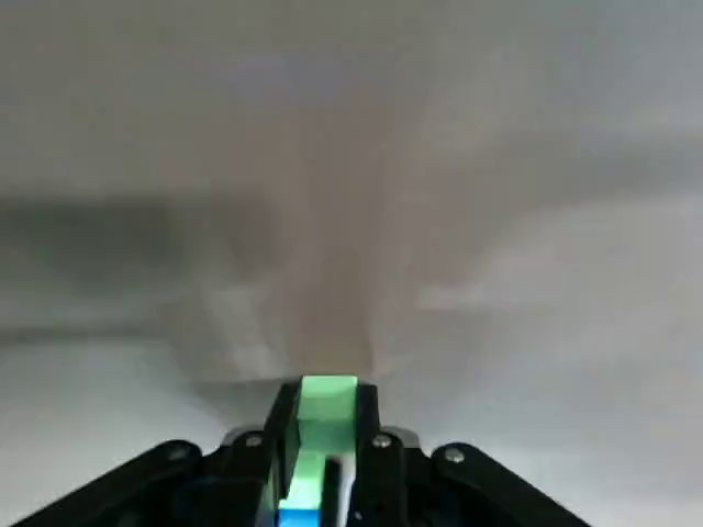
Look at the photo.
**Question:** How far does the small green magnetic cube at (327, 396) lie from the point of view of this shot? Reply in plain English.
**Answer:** 6 in from the camera.

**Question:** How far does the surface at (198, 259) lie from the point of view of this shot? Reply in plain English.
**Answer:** 5 in from the camera.

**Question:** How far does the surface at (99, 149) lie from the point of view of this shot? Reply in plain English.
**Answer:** 5 in from the camera.

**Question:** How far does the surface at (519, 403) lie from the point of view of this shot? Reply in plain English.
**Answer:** 6 in from the camera.

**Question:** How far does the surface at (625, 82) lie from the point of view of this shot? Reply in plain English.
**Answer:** 4 in from the camera.

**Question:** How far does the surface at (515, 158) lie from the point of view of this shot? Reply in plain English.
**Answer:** 4 in from the camera.

